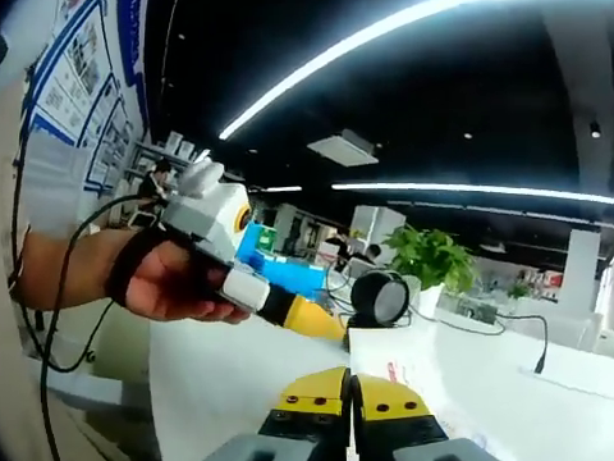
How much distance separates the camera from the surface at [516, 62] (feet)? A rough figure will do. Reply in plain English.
About 5 ft.
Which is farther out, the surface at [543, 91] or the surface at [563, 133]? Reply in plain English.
The more distant is the surface at [563, 133].
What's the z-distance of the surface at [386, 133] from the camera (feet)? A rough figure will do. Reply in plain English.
About 12 ft from the camera.
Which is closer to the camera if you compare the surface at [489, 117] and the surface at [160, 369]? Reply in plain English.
Looks like the surface at [160, 369].
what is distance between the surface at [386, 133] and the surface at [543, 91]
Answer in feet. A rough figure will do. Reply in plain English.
I'd say 7 ft.
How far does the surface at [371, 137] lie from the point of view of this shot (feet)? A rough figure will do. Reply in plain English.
It's about 13 ft away.
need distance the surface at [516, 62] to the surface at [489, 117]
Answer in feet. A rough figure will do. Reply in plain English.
Somewhere around 3 ft.
